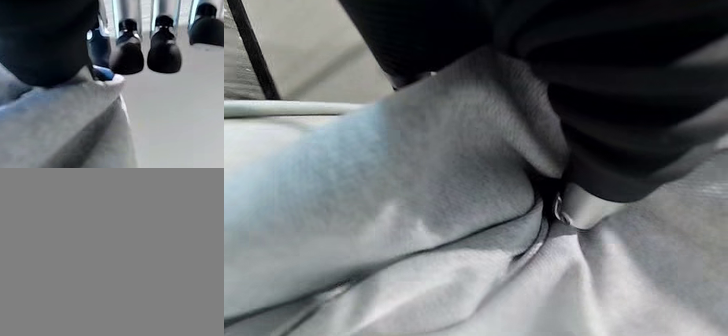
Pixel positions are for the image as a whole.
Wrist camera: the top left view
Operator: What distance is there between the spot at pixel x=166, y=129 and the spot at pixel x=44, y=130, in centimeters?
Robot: The direct distance between the spot at pixel x=166, y=129 and the spot at pixel x=44, y=130 works out to 53.9 centimeters.
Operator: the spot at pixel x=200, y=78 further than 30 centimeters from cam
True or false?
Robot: true
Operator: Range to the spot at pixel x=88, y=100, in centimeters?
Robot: In this image, the depth of the spot at pixel x=88, y=100 is roughly 8.8 centimeters.
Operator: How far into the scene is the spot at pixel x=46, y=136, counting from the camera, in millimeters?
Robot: The z-distance from the camera to the spot at pixel x=46, y=136 is 75 millimeters.
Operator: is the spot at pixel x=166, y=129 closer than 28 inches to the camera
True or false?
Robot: true
